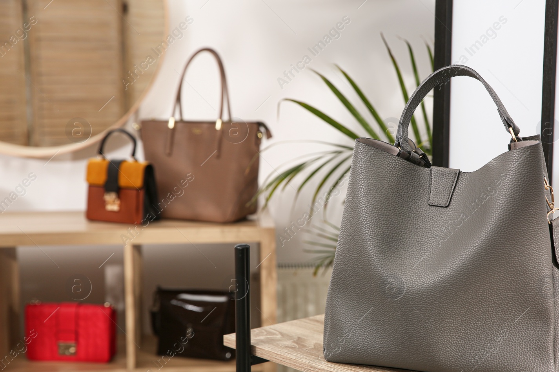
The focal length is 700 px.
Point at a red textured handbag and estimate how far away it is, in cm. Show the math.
Pixel: (70, 332)
Edges: (24, 329), (115, 334)
Size in the image = √((115 − 24)² + (334 − 329)²) = 91 px
Actual size ≈ 21.8 cm
Depth = focal length × actual size / size in the image = 700 × 21.8 / 91 = 167.7 cm
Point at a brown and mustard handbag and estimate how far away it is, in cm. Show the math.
Pixel: (122, 188)
Edges: (103, 138), (138, 223)
Size in the image = √((138 − 103)² + (223 − 138)²) = 92 px
Actual size ≈ 22.0 cm
Depth = focal length × actual size / size in the image = 700 × 22.0 / 92 = 167.4 cm
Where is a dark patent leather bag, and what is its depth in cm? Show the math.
Pixel: (193, 322)
Edges: (152, 314), (235, 331)
Size in the image = √((235 − 152)² + (331 − 314)²) = 85 px
Actual size ≈ 20.6 cm
Depth = focal length × actual size / size in the image = 700 × 20.6 / 85 = 169.6 cm
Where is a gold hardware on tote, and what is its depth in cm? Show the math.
Pixel: (550, 203)
Edges: (546, 177), (550, 223)
Size in the image = √((550 − 546)² + (223 − 177)²) = 46 px
Actual size ≈ 6.1 cm
Depth = focal length × actual size / size in the image = 700 × 6.1 / 46 = 92.8 cm
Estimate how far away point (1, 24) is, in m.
1.877
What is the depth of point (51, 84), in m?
1.928
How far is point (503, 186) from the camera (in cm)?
90.6
